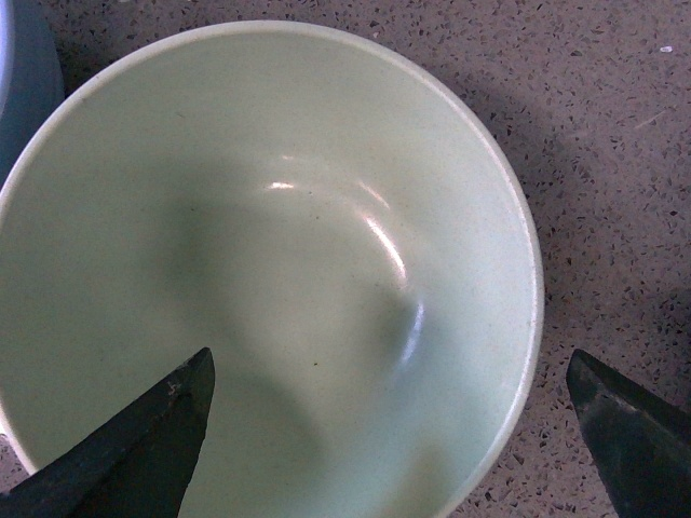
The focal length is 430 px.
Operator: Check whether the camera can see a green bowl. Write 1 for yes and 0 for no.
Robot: 1
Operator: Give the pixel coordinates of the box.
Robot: I can't tell, because I don't see any box.
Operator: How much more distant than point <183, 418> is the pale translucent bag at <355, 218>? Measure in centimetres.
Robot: I can't spot any pale translucent bag.
